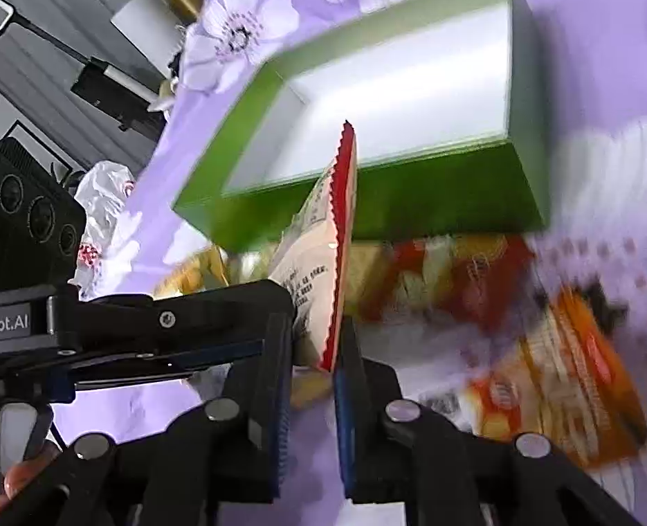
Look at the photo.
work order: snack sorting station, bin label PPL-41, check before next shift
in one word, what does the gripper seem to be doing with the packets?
packing

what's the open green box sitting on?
a purple floral cloth

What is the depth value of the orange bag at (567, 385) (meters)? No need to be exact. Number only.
0.12

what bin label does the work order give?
the bin label on the work order is PPL-41.

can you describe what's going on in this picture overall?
a black two-fingered gripper is holding up a small pale packet with a red edge over a purple floral cloth. an open green box with a white inside sits just beyond it, and several colorful wrapped packets lie around. there's also some dark equipment and a crumpled white plastic bag off to the left.

